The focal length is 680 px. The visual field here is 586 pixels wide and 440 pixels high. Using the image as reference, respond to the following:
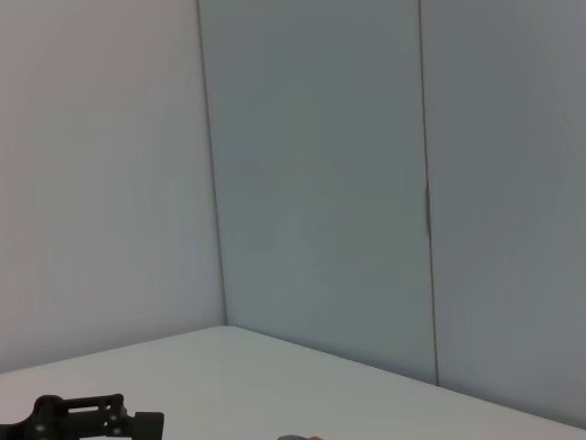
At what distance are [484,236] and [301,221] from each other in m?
0.267

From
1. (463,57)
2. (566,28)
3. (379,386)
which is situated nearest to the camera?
(566,28)

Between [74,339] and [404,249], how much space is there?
44.7cm

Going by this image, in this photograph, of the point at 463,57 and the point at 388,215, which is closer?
the point at 463,57

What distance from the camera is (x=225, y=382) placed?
0.742 metres

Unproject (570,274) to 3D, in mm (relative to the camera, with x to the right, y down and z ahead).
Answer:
(232, 45, 571)

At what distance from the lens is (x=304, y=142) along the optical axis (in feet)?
2.692

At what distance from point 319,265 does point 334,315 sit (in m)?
0.063

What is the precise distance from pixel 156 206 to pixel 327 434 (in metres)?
0.463

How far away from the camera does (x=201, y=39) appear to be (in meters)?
0.971

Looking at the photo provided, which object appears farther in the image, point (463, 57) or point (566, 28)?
point (463, 57)

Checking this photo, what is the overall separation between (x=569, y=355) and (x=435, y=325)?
0.478 feet

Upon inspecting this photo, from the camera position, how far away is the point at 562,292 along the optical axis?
0.578 metres

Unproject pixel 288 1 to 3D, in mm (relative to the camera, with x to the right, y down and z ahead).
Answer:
(-5, -260, 815)

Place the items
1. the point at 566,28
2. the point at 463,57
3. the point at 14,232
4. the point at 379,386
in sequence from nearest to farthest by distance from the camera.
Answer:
the point at 566,28
the point at 463,57
the point at 379,386
the point at 14,232

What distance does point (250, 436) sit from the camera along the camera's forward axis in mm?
592

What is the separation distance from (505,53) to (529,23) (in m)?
0.032

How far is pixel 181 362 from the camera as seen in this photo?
824 mm

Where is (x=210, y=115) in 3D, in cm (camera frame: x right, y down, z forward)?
(-11.7, -14.9, 97.3)

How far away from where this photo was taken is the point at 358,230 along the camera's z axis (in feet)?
2.517

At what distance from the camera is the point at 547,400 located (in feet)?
1.981

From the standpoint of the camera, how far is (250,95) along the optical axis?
89.5 cm

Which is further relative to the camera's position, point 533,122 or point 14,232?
point 14,232
